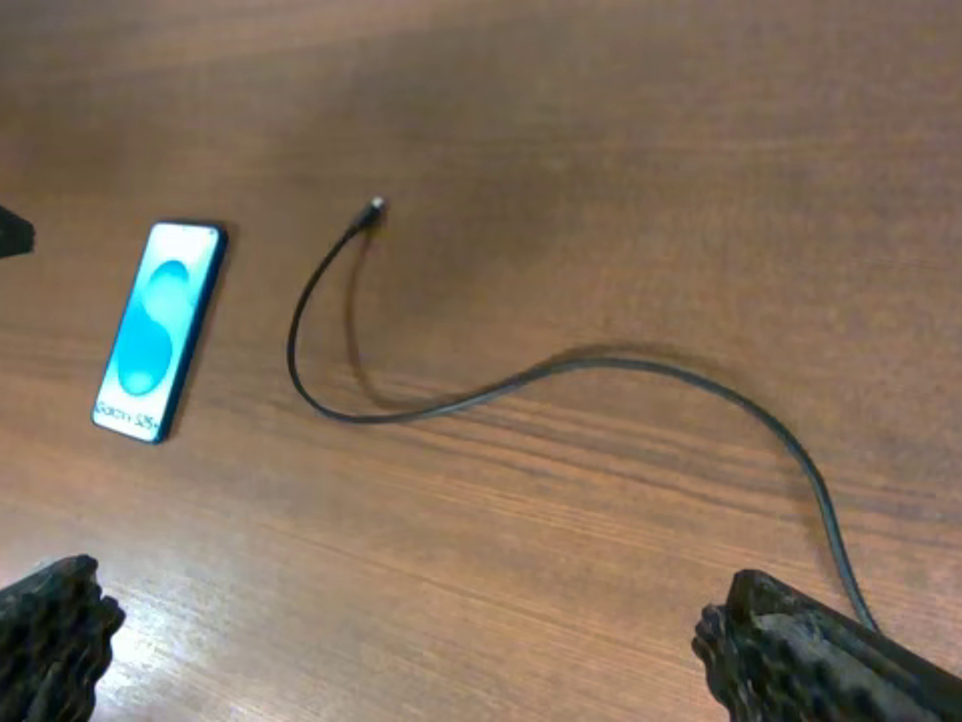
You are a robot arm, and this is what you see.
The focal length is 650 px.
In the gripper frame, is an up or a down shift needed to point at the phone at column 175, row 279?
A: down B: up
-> A
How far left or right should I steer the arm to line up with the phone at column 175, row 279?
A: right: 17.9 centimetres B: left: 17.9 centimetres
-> B
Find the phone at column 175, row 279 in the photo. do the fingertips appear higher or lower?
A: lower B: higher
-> A
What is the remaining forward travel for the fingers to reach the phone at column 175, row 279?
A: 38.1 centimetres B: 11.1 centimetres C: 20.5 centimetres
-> A
